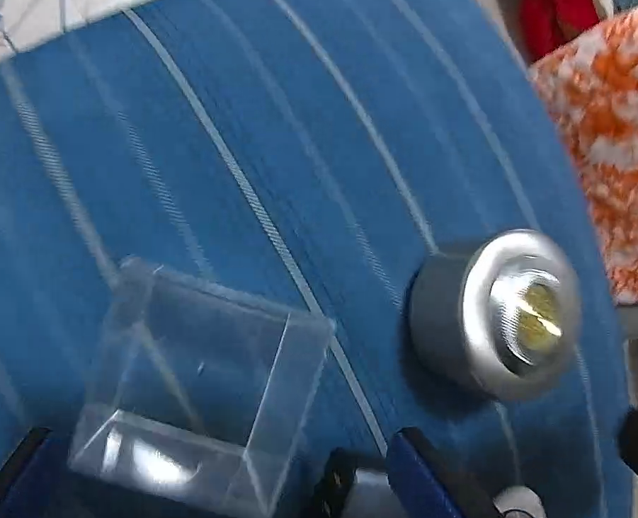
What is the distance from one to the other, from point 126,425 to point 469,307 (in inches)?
5.16

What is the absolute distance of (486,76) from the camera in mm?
211

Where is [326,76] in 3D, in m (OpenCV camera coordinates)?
(0.006, -0.081, 0.182)

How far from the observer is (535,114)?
219 mm

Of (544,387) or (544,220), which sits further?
(544,220)

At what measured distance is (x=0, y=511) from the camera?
0.057m

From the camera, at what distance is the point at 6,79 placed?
14.1cm

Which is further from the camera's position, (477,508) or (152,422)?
(152,422)

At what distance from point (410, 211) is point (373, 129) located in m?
0.038

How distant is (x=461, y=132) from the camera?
0.199 metres

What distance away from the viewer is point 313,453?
0.519 ft

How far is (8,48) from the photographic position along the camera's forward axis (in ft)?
1.391

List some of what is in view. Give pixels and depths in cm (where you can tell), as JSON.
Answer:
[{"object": "round silver lamp", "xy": [496, 314], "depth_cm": 14.9}, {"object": "clear plastic box", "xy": [199, 385]}, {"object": "blue striped tablecloth", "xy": [220, 109], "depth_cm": 16.6}]

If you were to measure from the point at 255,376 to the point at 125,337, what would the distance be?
0.165ft

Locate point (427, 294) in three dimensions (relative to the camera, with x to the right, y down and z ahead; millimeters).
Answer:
(43, 13, 170)

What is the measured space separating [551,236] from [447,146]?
7.5 cm

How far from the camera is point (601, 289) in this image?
219 millimetres

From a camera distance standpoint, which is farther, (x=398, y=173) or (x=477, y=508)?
(x=398, y=173)
